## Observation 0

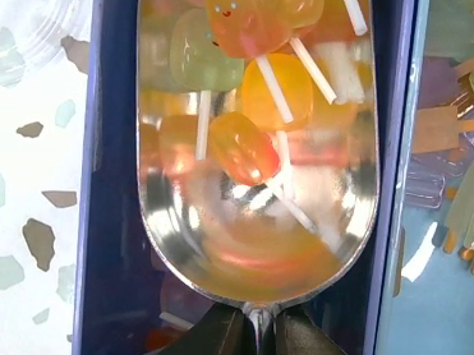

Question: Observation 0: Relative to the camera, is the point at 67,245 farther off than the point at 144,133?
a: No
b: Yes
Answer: b

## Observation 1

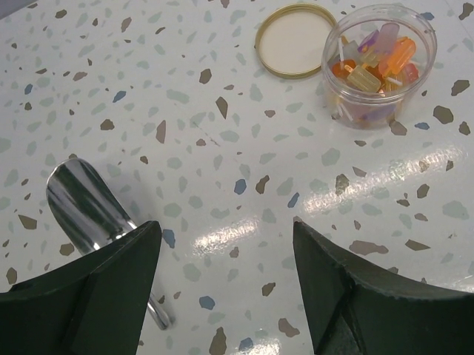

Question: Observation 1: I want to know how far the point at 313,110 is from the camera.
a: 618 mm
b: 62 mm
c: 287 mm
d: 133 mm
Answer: c

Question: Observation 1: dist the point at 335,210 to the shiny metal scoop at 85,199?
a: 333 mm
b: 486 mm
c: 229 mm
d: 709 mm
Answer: c

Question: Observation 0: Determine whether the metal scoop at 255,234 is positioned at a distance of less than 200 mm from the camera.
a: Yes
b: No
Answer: a

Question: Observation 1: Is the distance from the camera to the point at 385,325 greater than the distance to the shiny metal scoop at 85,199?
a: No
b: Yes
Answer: a

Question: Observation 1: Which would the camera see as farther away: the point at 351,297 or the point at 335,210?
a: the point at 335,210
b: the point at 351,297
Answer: a

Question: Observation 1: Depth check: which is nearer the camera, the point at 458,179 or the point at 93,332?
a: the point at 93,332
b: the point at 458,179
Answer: a

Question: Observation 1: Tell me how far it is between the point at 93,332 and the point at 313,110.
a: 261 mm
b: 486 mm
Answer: a

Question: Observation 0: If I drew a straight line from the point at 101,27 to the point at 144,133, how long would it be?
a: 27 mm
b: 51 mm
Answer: a

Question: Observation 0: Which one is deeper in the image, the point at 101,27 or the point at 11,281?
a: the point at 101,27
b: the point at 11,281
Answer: b

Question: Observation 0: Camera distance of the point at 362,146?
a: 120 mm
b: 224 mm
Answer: a

